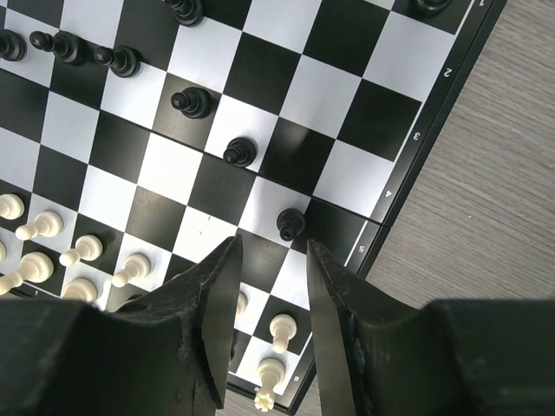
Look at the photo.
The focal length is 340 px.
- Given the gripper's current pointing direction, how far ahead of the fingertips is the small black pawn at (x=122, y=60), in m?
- Roughly 0.080m.
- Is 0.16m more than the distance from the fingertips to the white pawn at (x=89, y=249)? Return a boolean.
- True
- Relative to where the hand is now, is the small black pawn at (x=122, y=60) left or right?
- Left.
